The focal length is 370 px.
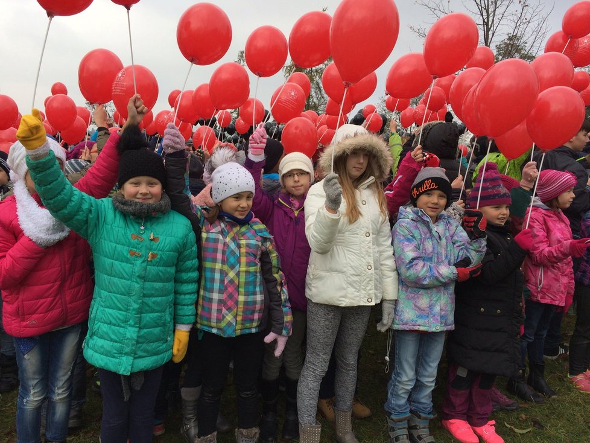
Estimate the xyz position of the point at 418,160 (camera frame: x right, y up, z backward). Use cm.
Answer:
(91, 45, -276)

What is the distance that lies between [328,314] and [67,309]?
1563 mm

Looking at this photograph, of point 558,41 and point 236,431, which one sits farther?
point 558,41

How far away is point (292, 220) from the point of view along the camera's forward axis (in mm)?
2660

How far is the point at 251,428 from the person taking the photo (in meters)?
2.44

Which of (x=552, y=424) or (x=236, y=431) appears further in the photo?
(x=552, y=424)

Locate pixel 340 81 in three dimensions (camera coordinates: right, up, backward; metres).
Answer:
(0.55, 1.69, -4.48)

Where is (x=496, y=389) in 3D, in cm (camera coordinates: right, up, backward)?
(179, -149, -331)

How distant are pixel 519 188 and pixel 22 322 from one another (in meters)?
3.53

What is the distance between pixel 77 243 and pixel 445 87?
553 centimetres

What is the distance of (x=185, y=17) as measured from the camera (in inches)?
118

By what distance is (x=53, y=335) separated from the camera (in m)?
2.21

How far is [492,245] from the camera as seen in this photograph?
2674 mm

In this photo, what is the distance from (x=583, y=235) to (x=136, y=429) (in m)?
4.19

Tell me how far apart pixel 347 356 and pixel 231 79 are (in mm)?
3036

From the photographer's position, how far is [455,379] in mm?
2805

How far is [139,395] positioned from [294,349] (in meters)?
1.03

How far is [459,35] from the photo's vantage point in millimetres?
3172

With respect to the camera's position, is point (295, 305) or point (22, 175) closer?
point (22, 175)

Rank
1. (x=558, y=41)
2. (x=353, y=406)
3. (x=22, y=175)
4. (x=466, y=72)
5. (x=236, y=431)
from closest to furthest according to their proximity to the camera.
(x=22, y=175), (x=236, y=431), (x=353, y=406), (x=466, y=72), (x=558, y=41)

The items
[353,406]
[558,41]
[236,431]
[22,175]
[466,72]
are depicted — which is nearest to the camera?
[22,175]

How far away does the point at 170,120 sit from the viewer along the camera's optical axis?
6.15 metres

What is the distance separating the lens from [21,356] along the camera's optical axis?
213cm
